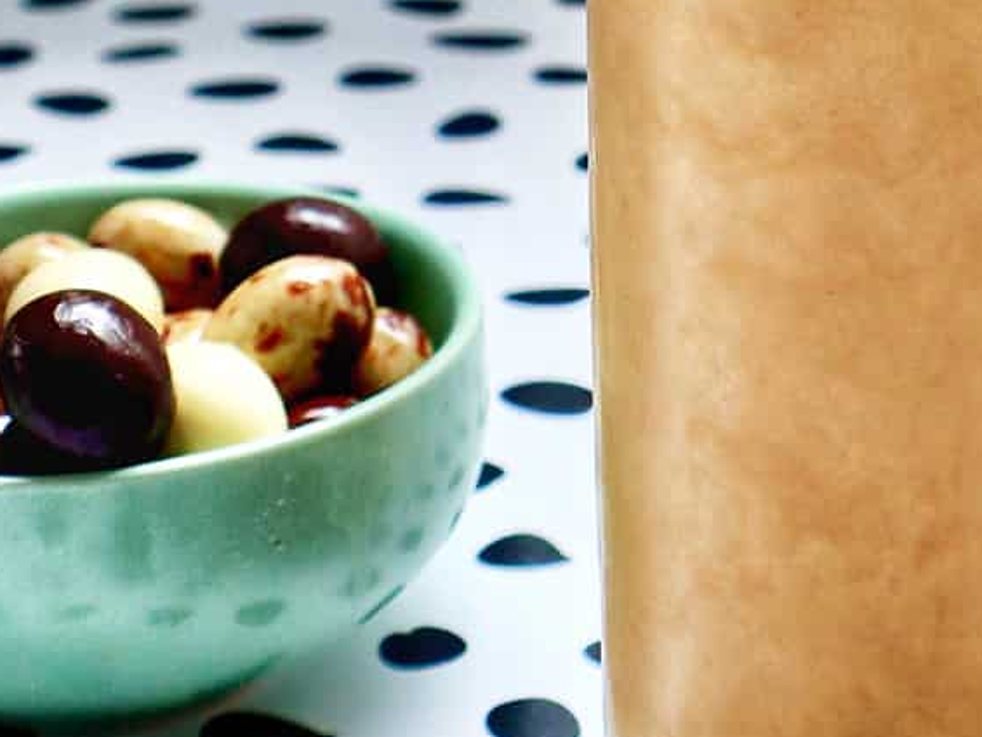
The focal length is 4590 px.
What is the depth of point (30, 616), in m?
0.387
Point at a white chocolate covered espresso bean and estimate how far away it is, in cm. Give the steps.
Location: (301, 324)
Edge pixels: (212, 315), (369, 329)
Size in the image = √((369 − 212)² + (329 − 315)²) = 158 px
Physical size ≈ 1.4 cm
Depth = focal length × physical size ÷ size in the image = 4590 × 1.4 ÷ 158 = 40.7 cm
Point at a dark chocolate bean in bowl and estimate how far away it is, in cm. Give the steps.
Location: (87, 378)
Edge pixels: (16, 313), (162, 445)
Size in the image = √((162 − 16)² + (445 − 313)²) = 197 px
Physical size ≈ 1.7 cm
Depth = focal length × physical size ÷ size in the image = 4590 × 1.7 ÷ 197 = 39.6 cm
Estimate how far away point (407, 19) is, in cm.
58.4
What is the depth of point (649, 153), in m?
0.357
